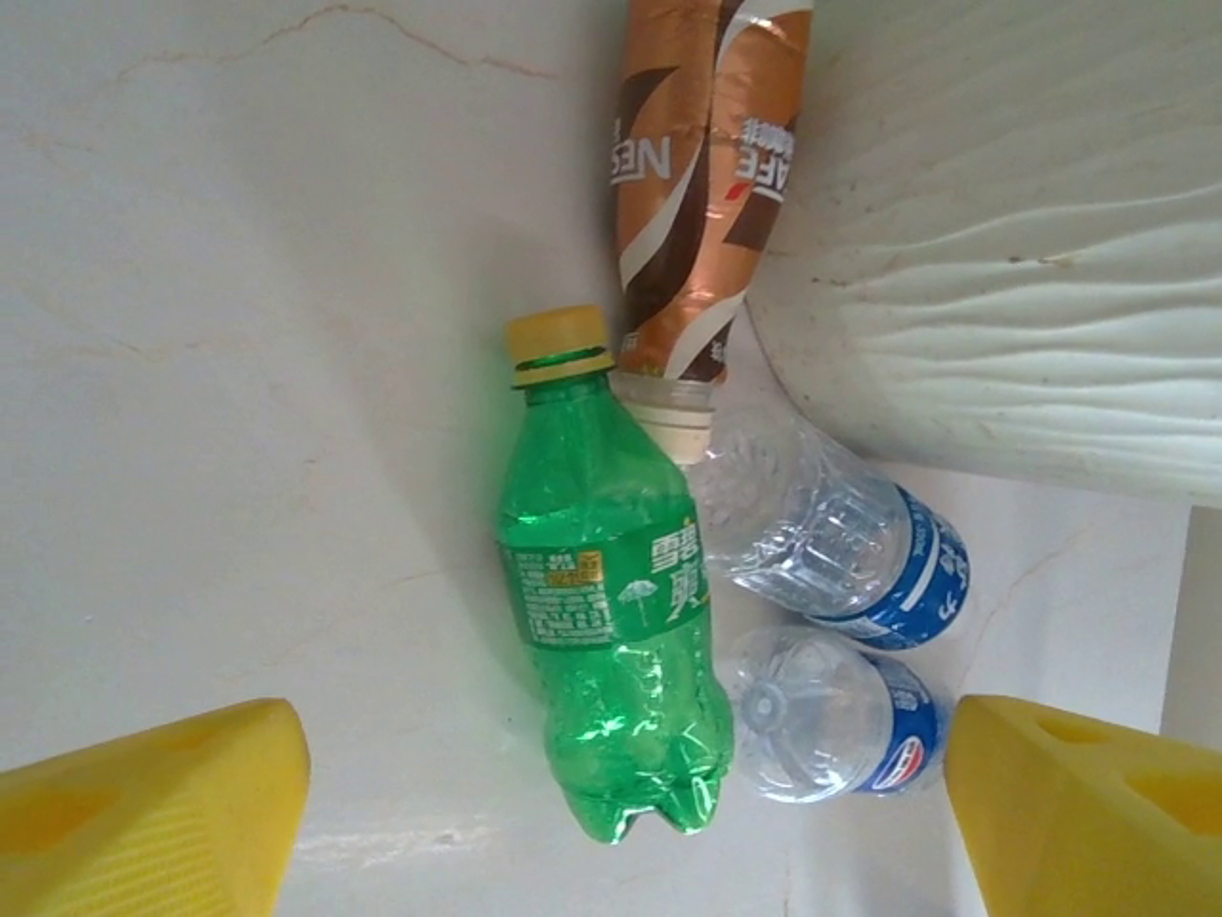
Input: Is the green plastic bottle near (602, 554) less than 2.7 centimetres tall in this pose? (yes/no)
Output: No
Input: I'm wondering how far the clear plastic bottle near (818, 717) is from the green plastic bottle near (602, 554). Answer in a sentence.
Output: The real-world distance between the green plastic bottle near (602, 554) and the clear plastic bottle near (818, 717) is approximately 11.7 centimetres.
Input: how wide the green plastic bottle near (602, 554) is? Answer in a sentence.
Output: The width of the green plastic bottle near (602, 554) is 5.7 centimetres.
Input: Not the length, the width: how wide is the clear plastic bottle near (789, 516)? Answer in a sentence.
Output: The clear plastic bottle near (789, 516) is approximately 6.2 centimetres in width.
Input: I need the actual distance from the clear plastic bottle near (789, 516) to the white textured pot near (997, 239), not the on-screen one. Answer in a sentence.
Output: The Euclidean distance from the clear plastic bottle near (789, 516) to the white textured pot near (997, 239) measures 10.3 centimetres.
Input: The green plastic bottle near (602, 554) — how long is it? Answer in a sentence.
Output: Tip to tip, the green plastic bottle near (602, 554) measures about 15.3 centimetres.
